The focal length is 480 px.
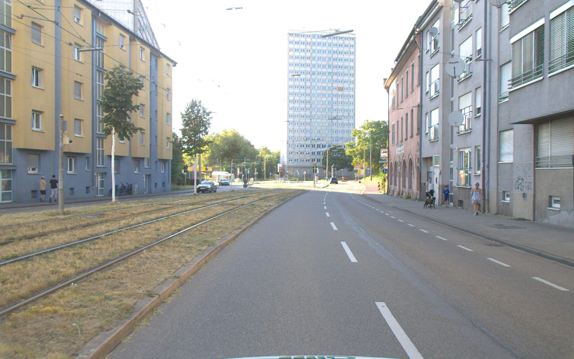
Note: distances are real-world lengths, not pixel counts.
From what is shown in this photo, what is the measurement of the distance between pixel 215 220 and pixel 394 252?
723 cm

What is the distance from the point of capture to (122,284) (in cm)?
629

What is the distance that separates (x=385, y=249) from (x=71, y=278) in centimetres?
670

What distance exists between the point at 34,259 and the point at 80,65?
3404cm

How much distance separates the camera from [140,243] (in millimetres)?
9972

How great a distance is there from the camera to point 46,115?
3343 centimetres

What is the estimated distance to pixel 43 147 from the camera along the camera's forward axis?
33.1m

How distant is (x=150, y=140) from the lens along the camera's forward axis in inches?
2127

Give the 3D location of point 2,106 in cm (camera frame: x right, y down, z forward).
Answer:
(-1867, -429, 3121)

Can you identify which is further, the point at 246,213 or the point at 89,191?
the point at 89,191

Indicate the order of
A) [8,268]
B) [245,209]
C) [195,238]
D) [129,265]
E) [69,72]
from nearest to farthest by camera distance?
[8,268] → [129,265] → [195,238] → [245,209] → [69,72]

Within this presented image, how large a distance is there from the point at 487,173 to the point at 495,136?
1.70 m

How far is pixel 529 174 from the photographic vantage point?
18103 millimetres

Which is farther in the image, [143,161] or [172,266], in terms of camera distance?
[143,161]

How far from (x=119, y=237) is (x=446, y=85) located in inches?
957

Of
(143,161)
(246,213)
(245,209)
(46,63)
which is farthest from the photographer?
(143,161)

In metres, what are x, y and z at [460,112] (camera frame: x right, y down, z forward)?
(8.76, -3.17, 25.10)

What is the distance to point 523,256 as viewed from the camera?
34.0ft

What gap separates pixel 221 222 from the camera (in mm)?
15462

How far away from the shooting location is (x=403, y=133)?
44172mm

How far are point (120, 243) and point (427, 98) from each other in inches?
1096

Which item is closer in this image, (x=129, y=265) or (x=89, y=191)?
(x=129, y=265)

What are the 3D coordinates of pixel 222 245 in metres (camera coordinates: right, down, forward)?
(-1.50, 1.44, 10.55)
